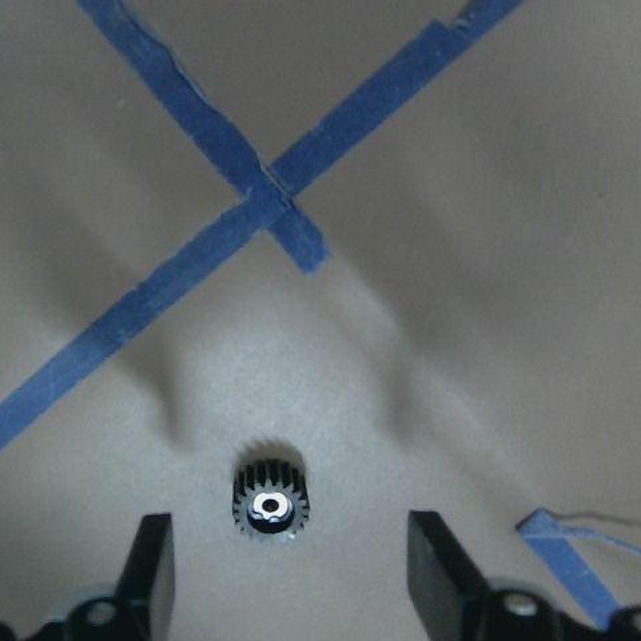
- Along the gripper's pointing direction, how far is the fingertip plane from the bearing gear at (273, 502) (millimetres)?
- 16 millimetres forward.
